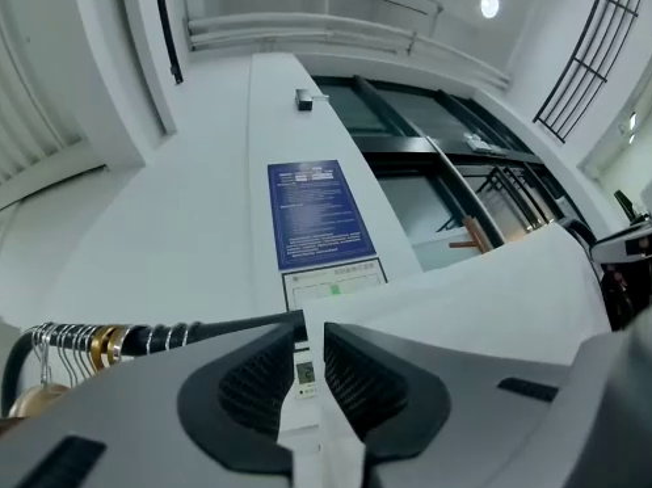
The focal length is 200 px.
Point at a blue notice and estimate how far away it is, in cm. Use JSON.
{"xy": [318, 224], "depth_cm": 63.5}
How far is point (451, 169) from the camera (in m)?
1.331
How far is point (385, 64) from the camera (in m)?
2.388
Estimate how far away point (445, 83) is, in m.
2.662
